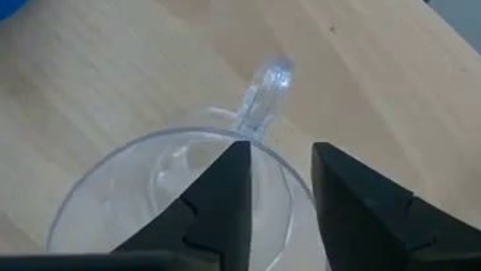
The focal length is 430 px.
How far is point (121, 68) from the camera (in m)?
0.191
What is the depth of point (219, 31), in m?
0.193
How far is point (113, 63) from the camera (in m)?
0.191
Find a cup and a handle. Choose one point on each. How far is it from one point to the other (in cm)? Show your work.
Cup: at (122, 194), depth ~ 19.3 cm
Handle: at (267, 94), depth ~ 19.5 cm
Offset in the image plane ~ 7.9 cm
Depth offset = 19.5 - 19.3 = 0.2 cm
Distance = sqrt(offset in the image plane**2 + depth offset**2) = sqrt(7.9**2 + 0.2**2) = 7.9 cm
